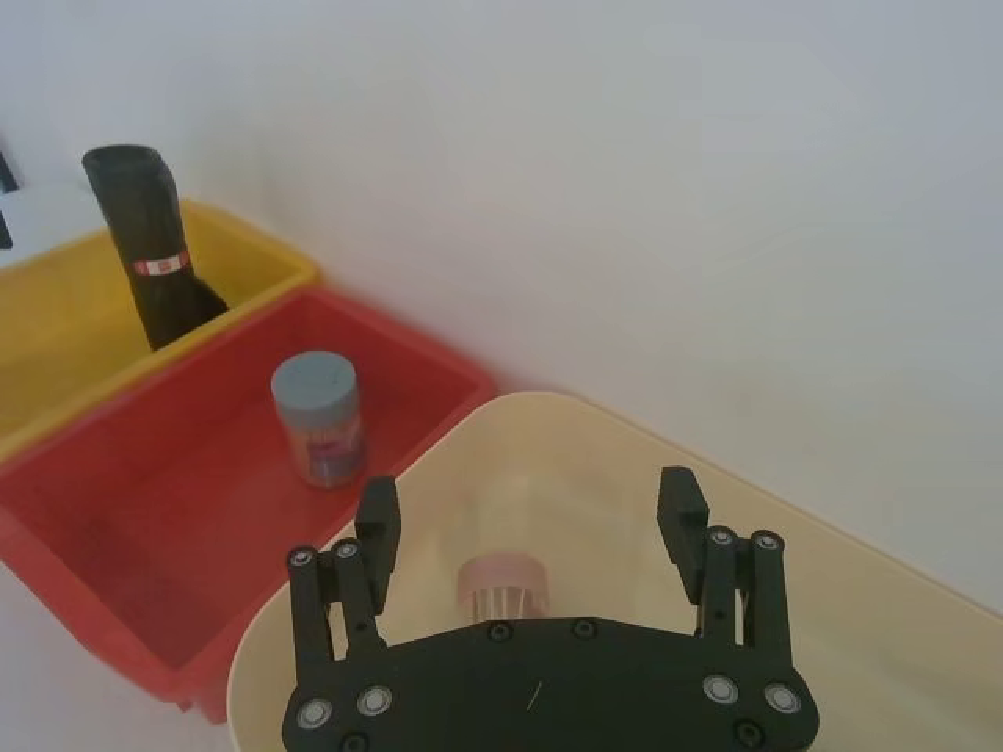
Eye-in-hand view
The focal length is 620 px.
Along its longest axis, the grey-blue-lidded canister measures 89 mm.
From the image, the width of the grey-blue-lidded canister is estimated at 43 mm.
